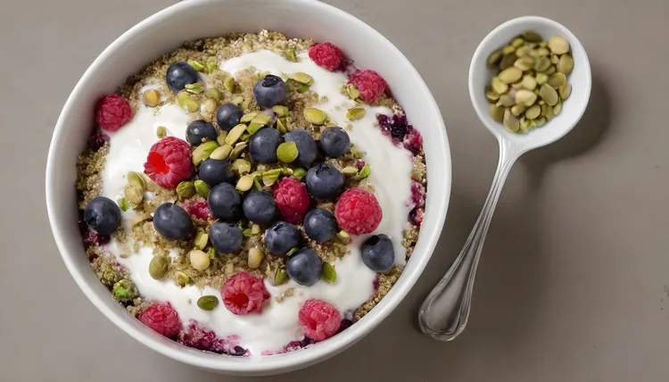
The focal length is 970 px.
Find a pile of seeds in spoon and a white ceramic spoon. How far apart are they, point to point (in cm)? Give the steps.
Pile of seeds in spoon: at (529, 81), depth ≈ 41.6 cm
White ceramic spoon: at (512, 145), depth ≈ 42.1 cm
Difference across the image ≈ 2.8 cm
Depth difference = 42.1 − 41.6 = 0.5 cm
Distance = √(difference across the image² + depth difference²) = √(2.8² + 0.5²) = 2.8 cm
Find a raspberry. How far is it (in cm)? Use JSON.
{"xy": [169, 161], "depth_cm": 34.8}
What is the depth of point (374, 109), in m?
0.38
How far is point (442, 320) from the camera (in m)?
0.41
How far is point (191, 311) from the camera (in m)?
0.35
